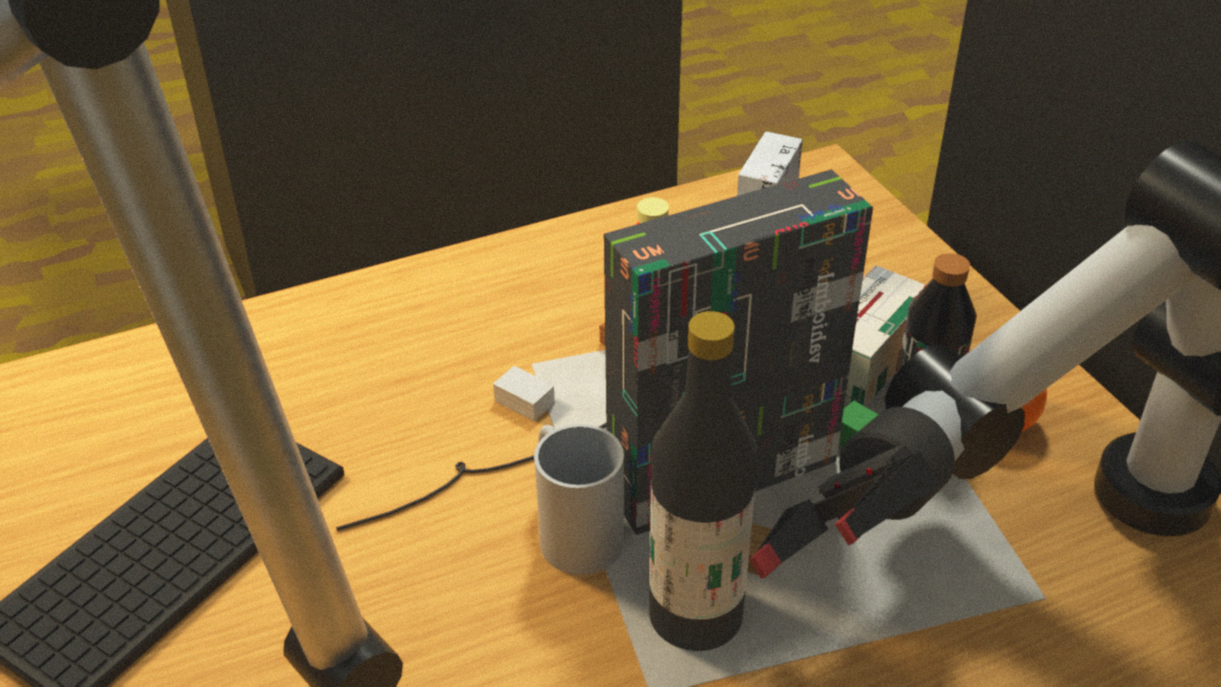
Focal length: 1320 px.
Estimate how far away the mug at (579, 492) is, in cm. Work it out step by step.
Real span: about 12.4 cm
Edge pixels: (579, 424), (579, 573)
Span in the image = 573 - 424 = 149 px
Distance = focal length * real span / span in the image = 1320 * 12.4 / 149 = 109.9 cm
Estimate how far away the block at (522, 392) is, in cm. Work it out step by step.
Real span: about 5.6 cm
Edge pixels: (497, 380), (549, 406)
Span in the image = sqrt((549 - 497)^2 + (406 - 380)^2) = 58 px
Distance = focal length * real span / span in the image = 1320 * 5.6 / 58 = 127.4 cm
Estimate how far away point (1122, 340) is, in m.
1.49
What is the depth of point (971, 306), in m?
1.15
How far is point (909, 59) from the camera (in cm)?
356.2
